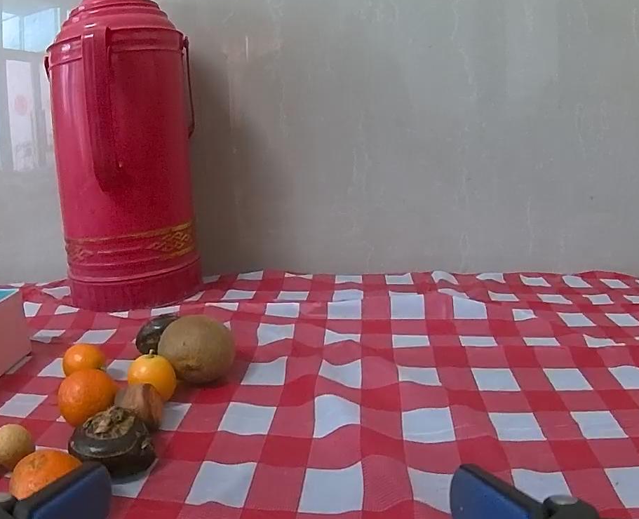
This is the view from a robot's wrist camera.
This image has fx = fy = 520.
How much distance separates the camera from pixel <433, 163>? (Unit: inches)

That's 23.5 in.

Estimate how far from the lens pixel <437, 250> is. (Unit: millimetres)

That's 617 mm.

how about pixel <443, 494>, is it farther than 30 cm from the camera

No

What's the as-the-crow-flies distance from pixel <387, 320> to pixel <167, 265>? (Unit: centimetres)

It's about 22.7 cm.

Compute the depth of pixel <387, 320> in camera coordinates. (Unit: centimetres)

I'd estimate 44.9 cm.

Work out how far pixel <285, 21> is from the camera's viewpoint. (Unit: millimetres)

About 573 mm.

